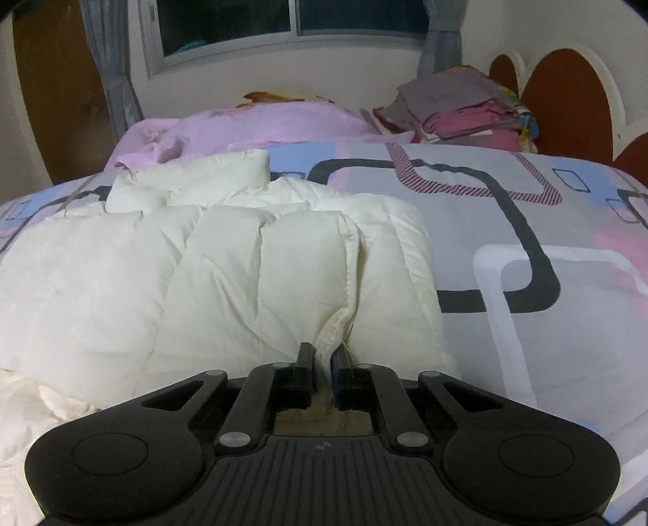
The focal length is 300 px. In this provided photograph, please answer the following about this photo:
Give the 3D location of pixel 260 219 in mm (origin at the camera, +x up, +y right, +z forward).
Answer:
(36, -39, 176)

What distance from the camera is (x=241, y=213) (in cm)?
18.4

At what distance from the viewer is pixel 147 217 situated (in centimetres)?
18.4

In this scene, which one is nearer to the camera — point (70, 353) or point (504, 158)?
point (70, 353)

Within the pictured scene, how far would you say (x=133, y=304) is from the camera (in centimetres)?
14.6

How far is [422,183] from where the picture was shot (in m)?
0.34

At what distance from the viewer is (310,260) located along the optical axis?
0.501ft

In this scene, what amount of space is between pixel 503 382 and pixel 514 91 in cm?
166.4

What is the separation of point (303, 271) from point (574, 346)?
21.8cm

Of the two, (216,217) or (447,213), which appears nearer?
(216,217)

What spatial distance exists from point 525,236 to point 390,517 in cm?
32.0

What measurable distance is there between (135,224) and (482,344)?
0.26 meters

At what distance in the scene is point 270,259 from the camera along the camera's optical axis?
0.16 metres

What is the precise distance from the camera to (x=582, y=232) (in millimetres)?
276

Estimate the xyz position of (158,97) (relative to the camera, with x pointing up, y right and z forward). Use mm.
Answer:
(1125, -1031, 1416)

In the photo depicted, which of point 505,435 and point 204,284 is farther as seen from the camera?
point 204,284

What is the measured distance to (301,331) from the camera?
0.14m
